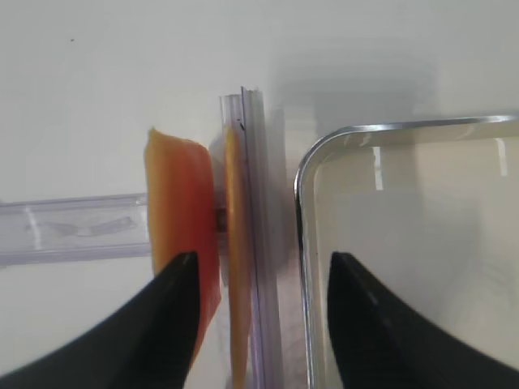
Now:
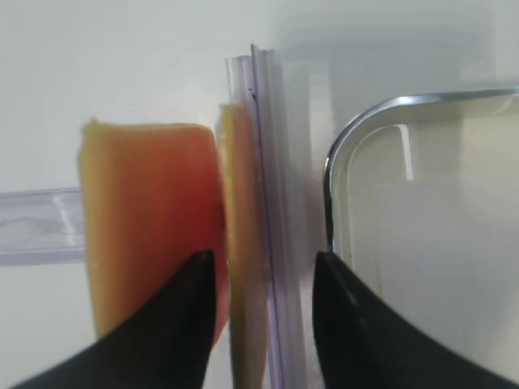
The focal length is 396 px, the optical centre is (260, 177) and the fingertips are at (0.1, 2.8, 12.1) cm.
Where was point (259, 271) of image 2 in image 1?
[246, 266]
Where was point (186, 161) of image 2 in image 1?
[196, 172]
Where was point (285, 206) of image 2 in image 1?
[265, 211]
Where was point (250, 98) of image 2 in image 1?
[239, 126]
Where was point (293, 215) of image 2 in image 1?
[271, 219]
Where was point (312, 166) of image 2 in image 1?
[286, 180]
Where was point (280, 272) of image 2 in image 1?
[262, 267]
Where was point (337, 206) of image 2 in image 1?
[306, 211]
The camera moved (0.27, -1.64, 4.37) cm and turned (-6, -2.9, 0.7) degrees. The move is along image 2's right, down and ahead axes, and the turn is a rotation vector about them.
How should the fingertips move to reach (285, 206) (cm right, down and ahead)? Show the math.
In image 1: (265, 211)
Lens distortion: small
With the camera's turn undone = (265, 211) rotated by (6, 2.9, -0.7) degrees = (285, 169)
Disparity in y = 169 - 206 = -37 px
Pixels from centre = 169 - 177 = -8 px
Depth = (focal length · move down - pixels from centre · move ahead) / disparity = (396 · (-1.64) - (-8) · 4.37) / (-37) = (-649.44 - (-34.96)) / (-37) = -614.48 / (-37) = 16.6 cm
Right of the camera = (x - centre x) · depth / focal length = (285 - 260) · 16.6 / 396 = 1.0 cm
Down from the camera = (y - centre y) · depth / focal length = (206 - 177) · 16.6 / 396 = 1.2 cm
From the fingertips = (right, down, depth) - fingertips = (1.0, 1.2, 16.6) - (0.1, 2.8, 12.1) = (0.9, -1.6, 4.5) cm
Between the fingers? no
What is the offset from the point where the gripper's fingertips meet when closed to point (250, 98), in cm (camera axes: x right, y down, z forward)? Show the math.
In image 1: (239, 126)
Lens distortion: small
With the camera's turn undone = (239, 126) rotated by (6, 2.9, -0.7) degrees = (258, 83)
Disparity in y = 83 - 98 = -15 px
Pixels from centre = 83 - 177 = -94 px
Depth = (focal length · move down - pixels from centre · move ahead) / disparity = (396 · (-1.64) - (-94) · 4.37) / (-15) = (-649.44 - (-410.78)) / (-15) = -238.66 / (-15) = 15.9 cm
Right of the camera = (x - centre x) · depth / focal length = (250 - 260) · 15.9 / 396 = -0.4 cm
Down from the camera = (y - centre y) · depth / focal length = (98 - 177) · 15.9 / 396 = -3.2 cm
From the fingertips = (right, down, depth) - fingertips = (-0.4, -3.2, 15.9) - (0.1, 2.8, 12.1) = (-0.5, -6.0, 3.8) cm
Between the fingers? no
